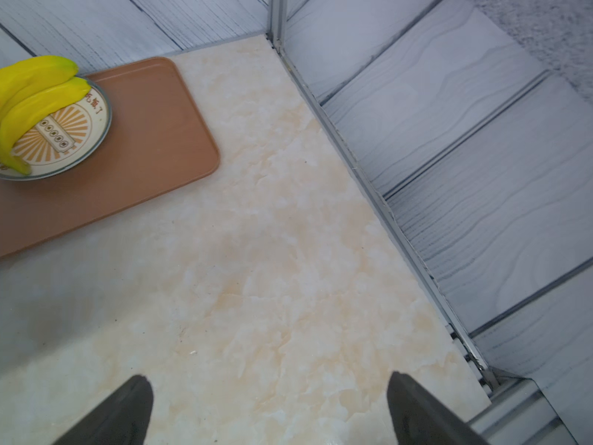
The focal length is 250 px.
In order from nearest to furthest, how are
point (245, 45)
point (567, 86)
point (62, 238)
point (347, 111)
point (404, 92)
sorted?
point (567, 86) < point (62, 238) < point (404, 92) < point (347, 111) < point (245, 45)

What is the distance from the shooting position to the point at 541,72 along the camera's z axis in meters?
0.280

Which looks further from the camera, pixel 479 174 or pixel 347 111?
pixel 347 111

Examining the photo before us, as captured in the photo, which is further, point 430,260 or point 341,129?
point 341,129

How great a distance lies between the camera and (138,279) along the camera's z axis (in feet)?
1.000

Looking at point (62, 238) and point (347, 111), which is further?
point (347, 111)

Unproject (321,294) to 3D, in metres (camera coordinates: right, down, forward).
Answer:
(0.032, 0.092, 0.341)

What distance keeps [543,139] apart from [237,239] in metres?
0.358

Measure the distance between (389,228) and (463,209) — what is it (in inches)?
3.71

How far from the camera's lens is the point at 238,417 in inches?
10.54

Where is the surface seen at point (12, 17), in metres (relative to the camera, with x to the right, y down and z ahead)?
(-0.427, -0.287, 0.348)

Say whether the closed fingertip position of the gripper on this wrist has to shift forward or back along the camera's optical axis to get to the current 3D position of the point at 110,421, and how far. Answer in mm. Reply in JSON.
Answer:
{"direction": "back", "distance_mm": 30}

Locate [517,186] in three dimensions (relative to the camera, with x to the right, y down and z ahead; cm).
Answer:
(24.8, -3.7, 31.3)

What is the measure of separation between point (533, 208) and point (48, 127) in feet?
2.154

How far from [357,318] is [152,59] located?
0.542 meters

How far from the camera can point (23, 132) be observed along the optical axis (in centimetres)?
33.6

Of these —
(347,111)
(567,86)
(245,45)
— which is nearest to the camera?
(567,86)

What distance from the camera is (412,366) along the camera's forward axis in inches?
12.83

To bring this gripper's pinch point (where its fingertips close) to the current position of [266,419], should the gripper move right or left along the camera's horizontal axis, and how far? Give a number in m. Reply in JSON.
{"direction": "left", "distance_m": 0.026}

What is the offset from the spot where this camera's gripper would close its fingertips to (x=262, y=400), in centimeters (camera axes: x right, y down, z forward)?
(-3.1, 13.8, 18.7)

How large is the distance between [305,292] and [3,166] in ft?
1.461

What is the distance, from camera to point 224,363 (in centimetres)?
28.5

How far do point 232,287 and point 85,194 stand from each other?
251 mm

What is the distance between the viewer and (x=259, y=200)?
0.381m

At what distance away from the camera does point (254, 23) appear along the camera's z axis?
52.3 centimetres

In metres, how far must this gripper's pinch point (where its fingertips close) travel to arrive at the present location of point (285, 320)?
0.236

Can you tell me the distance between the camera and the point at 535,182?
0.301 meters
